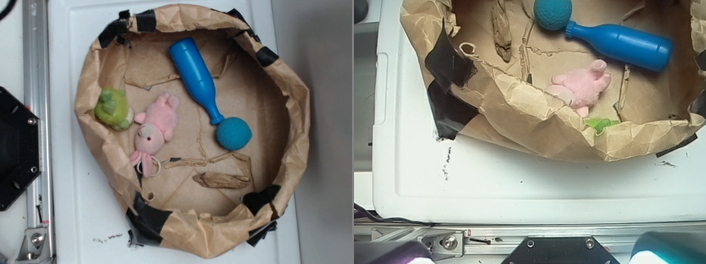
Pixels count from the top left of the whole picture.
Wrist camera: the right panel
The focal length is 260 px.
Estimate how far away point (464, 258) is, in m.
0.27
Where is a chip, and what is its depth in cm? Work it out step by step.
Location: (502, 26)
Edge pixels: (497, 0), (505, 60)
Size in pixels = sqrt((505 - 497)^2 + (60 - 0)^2) = 61 px
True size: about 6.0 cm
Distance = focal length * true size / size in pixels = 260 * 6.0 / 61 = 25.6 cm
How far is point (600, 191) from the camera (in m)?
0.27
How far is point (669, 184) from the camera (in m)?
0.26
